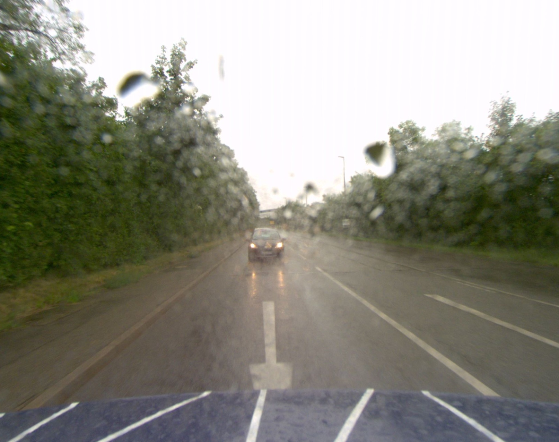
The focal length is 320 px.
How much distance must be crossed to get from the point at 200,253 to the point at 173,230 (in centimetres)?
402

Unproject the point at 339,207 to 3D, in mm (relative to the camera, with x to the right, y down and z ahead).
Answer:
(8124, -1812, 44464)

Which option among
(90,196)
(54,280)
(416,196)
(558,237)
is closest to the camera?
(54,280)

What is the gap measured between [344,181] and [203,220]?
2106 centimetres

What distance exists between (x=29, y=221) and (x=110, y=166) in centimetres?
400

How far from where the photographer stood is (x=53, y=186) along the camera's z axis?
7.84m

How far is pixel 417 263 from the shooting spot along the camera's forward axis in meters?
12.1

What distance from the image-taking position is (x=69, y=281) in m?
8.15

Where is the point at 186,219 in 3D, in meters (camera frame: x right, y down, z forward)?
(-5.96, -0.04, 19.80)

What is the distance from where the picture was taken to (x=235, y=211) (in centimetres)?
5472

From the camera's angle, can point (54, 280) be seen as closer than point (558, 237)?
Yes

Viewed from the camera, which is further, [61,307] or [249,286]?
[249,286]

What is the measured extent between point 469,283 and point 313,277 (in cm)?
408

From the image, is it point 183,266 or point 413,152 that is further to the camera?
point 413,152

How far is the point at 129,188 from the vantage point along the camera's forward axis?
11342 mm

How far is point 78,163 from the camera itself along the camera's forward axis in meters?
8.10

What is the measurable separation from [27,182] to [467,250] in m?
16.9

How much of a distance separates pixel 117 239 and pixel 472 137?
2219 centimetres

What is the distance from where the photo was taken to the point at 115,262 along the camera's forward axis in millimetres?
10205

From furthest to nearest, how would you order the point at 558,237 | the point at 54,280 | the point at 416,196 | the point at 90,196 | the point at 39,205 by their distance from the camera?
the point at 416,196, the point at 558,237, the point at 90,196, the point at 54,280, the point at 39,205

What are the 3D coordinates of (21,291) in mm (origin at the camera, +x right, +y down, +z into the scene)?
(-5553, 1517, 6429)

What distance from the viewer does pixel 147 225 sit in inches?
555

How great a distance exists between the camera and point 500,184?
46.8 ft
